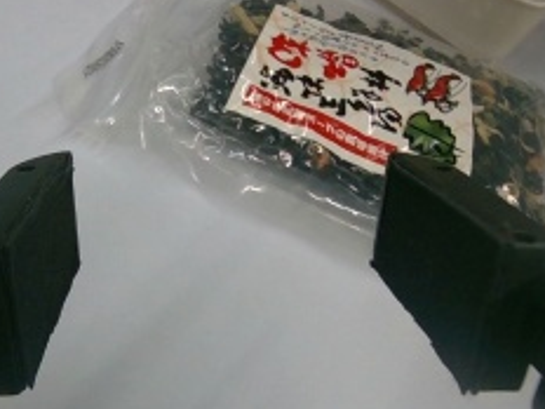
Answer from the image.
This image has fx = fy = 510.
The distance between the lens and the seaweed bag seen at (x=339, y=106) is 26.4cm.
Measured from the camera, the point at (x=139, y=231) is 21.1cm away.
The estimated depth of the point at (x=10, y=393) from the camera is 7.5cm.
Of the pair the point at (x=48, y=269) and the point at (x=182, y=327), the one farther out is the point at (x=182, y=327).
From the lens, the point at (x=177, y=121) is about 23.7cm away.
